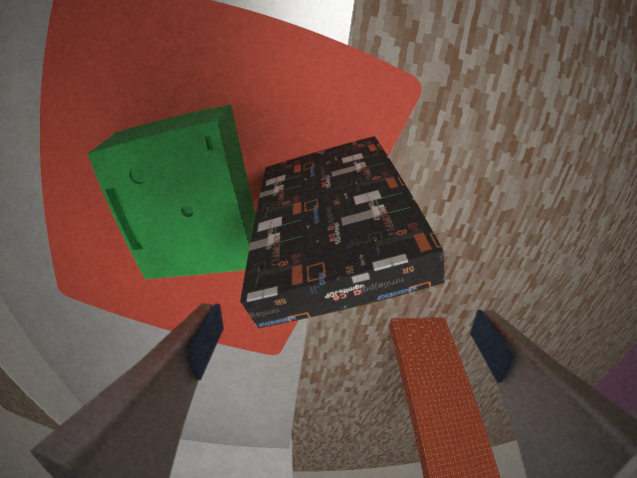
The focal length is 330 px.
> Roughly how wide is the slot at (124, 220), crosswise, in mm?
14 millimeters
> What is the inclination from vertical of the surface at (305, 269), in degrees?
0°
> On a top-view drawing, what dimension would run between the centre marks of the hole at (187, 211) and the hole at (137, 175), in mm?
62 millimeters
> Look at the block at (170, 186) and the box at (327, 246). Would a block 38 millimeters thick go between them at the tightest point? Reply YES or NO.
NO
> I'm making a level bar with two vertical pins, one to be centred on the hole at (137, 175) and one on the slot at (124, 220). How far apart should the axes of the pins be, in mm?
60 millimeters
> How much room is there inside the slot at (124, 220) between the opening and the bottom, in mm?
15 millimeters
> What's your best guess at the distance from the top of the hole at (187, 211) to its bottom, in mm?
7 millimeters
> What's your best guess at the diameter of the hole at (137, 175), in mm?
19 millimeters
